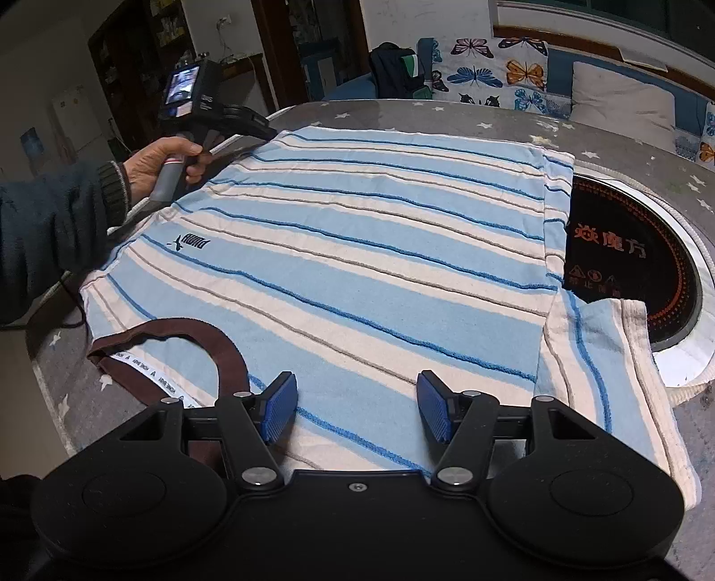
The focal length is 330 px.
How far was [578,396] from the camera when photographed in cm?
14.5

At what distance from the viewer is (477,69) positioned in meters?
1.296

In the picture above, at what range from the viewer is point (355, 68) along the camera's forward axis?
300.1 centimetres

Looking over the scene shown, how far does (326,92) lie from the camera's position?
2.941 m

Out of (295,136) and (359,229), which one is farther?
(295,136)

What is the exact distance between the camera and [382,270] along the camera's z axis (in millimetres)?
235

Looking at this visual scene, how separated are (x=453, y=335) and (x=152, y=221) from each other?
1.230 feet

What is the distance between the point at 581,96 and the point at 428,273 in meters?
1.714

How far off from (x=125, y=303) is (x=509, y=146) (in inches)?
18.00

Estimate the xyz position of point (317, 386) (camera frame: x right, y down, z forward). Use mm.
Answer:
(-22, 48, 180)

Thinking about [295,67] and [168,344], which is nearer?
[168,344]

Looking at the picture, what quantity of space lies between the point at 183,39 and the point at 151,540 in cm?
367.4

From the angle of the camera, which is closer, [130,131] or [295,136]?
[295,136]

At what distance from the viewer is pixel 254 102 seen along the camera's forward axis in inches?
92.91

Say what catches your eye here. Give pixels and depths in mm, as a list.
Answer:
- brown collar [224, 353]: 200 mm
- round black induction cooktop [635, 255]: 210 mm
- grey star-patterned table cover [349, 112]: 542 mm

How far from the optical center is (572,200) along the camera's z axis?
0.270m

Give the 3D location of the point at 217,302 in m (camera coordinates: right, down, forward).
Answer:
(-0.108, 0.002, 0.240)

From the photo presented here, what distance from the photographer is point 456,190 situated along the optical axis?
297 mm
